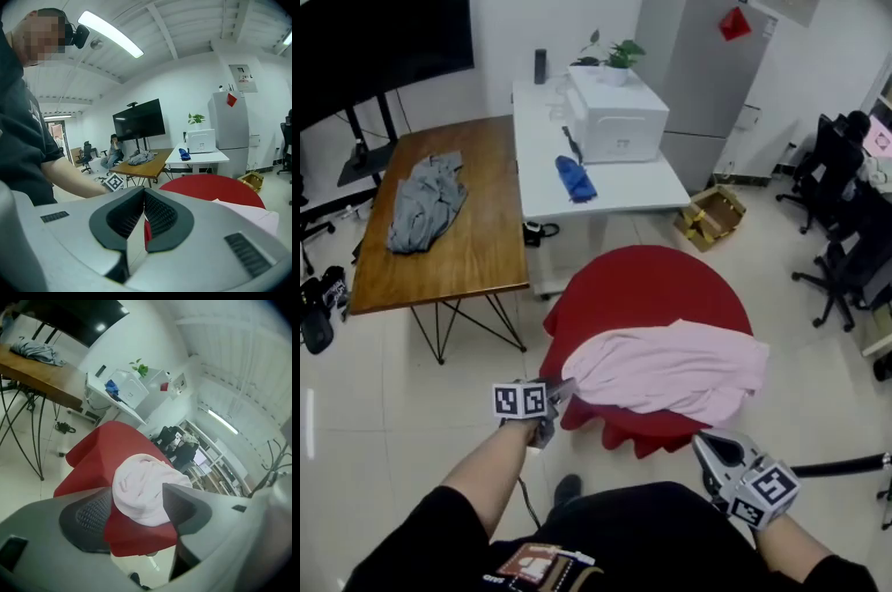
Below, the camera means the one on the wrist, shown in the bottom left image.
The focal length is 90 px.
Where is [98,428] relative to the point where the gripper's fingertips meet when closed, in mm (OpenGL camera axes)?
(-156, 109, -148)

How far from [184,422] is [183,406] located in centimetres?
82.6

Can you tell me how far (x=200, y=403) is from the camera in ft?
10.039

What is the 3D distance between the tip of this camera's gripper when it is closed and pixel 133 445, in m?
0.256

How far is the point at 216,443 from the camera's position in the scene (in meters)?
3.780

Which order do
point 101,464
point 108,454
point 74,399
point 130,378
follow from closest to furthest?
1. point 101,464
2. point 108,454
3. point 130,378
4. point 74,399

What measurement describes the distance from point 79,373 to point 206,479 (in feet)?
13.226

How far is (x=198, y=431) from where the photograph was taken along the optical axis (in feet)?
9.880

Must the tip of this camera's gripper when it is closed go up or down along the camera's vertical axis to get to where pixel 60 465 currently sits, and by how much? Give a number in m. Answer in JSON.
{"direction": "down", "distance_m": 0.127}

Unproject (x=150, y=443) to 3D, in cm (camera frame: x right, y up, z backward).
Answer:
(3.0, 1.4, -60.0)

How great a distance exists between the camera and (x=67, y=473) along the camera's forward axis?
1.915 feet

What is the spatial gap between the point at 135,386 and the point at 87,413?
108.4 centimetres

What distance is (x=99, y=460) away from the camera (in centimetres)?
17.4

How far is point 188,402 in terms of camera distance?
2671 millimetres

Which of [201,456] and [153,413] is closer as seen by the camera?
[153,413]

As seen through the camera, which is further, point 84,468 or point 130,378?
point 130,378

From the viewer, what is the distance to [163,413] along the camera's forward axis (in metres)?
2.277

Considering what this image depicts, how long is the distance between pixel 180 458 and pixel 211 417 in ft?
9.242

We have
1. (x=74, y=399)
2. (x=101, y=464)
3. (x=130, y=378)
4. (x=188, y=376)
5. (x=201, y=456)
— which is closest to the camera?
(x=101, y=464)

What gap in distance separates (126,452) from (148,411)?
1346mm

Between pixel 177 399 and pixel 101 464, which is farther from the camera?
pixel 177 399

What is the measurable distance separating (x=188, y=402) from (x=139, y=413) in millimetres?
2211

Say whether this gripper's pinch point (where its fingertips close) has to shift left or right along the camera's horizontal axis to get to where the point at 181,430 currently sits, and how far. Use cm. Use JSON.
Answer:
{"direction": "right", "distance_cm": 139.0}

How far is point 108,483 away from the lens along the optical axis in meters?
0.153

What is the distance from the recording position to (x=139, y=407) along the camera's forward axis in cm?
130.1

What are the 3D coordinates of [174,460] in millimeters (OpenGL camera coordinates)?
(600, -313, -1745)

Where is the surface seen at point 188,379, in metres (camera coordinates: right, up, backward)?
(1.060, 1.632, -1.704)
